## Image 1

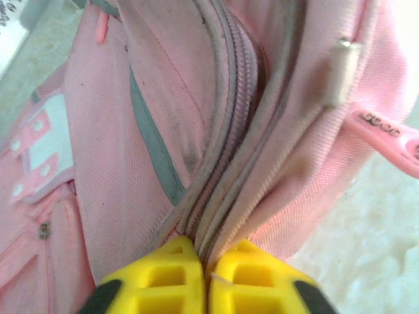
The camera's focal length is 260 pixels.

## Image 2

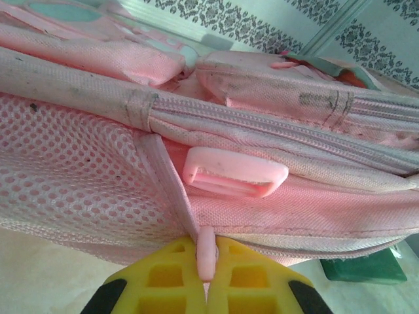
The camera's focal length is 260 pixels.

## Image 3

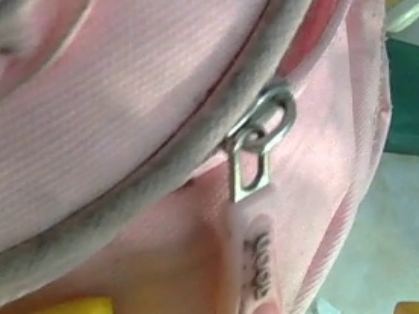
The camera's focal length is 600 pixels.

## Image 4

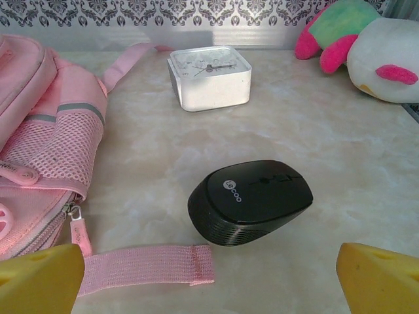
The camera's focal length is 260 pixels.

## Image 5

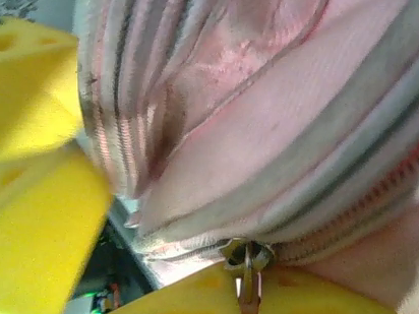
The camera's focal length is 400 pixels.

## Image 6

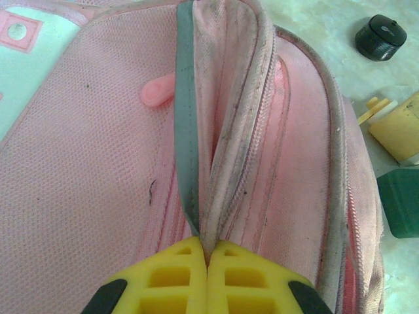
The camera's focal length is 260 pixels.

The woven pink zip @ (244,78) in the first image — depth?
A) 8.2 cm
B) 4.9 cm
A) 8.2 cm
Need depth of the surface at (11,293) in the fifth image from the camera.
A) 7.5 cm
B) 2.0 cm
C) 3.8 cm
A) 7.5 cm
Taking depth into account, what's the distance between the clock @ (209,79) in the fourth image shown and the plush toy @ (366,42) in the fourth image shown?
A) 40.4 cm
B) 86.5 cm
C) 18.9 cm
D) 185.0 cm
C) 18.9 cm
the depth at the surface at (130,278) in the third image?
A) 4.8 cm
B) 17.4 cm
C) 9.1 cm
C) 9.1 cm
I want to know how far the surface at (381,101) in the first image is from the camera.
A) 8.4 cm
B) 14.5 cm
A) 8.4 cm
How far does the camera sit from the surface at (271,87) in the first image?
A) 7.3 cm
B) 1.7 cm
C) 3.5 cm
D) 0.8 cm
A) 7.3 cm
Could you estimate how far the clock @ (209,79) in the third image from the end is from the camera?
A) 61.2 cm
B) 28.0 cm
B) 28.0 cm
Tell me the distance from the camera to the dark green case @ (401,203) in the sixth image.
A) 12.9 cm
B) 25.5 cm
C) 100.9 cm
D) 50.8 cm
B) 25.5 cm
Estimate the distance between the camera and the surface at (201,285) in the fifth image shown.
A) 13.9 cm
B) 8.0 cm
B) 8.0 cm
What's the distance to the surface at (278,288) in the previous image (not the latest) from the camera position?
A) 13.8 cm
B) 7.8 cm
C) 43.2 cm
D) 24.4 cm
B) 7.8 cm
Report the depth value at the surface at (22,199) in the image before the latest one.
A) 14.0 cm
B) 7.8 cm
B) 7.8 cm
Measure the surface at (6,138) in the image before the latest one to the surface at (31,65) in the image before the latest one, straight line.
2.6 cm.
